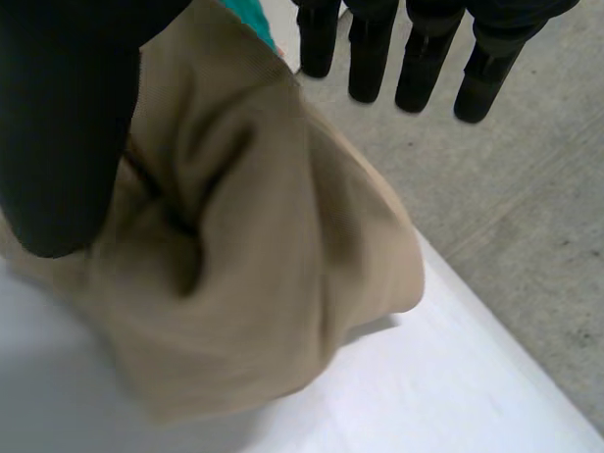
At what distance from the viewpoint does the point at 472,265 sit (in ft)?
2.122

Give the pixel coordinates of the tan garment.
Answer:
[264,276]

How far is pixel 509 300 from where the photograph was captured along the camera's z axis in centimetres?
60.6

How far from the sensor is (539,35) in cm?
64.0

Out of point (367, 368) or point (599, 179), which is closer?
point (367, 368)

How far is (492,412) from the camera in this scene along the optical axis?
0.281 m

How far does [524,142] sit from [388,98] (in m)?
0.276

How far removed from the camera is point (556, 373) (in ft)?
1.823

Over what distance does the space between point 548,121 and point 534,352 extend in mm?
362

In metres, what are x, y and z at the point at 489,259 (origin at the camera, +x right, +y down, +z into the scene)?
(0.308, 0.054, 0.632)

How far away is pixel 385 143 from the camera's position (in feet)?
2.552

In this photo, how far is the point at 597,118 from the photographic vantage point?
1.889ft

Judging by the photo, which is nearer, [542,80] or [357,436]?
[357,436]

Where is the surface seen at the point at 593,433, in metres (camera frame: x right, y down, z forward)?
(0.371, 0.264, 0.491)

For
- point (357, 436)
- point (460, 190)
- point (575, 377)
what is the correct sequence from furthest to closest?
1. point (460, 190)
2. point (575, 377)
3. point (357, 436)

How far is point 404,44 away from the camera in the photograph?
0.784m

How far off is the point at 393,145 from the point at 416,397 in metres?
0.618

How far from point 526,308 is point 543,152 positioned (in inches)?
9.76
